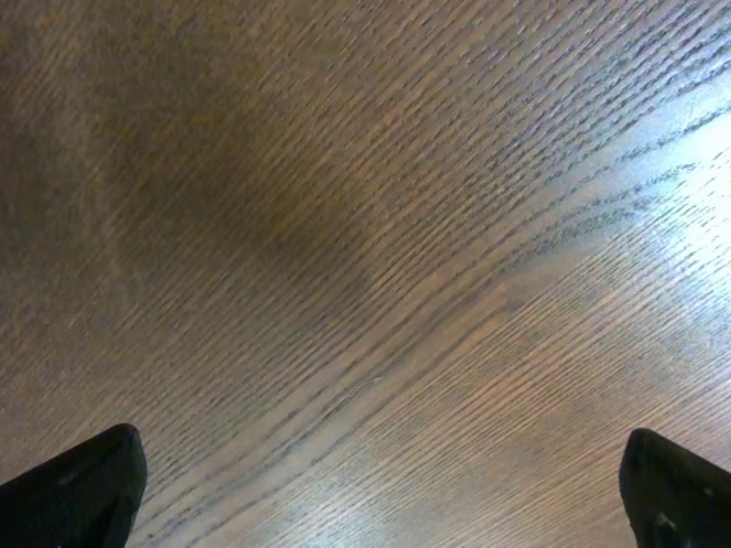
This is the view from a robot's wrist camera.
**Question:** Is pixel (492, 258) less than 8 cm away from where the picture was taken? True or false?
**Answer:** false

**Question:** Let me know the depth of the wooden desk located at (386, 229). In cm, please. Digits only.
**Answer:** 14.2

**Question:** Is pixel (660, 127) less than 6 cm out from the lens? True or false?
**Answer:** false

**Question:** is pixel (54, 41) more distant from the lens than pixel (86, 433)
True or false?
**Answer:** false

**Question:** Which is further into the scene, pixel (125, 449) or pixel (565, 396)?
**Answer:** pixel (565, 396)

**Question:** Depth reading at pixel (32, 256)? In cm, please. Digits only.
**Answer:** 14.7

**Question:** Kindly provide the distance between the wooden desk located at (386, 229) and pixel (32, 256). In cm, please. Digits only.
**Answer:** 10.4

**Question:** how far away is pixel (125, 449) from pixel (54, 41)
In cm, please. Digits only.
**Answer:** 10.1

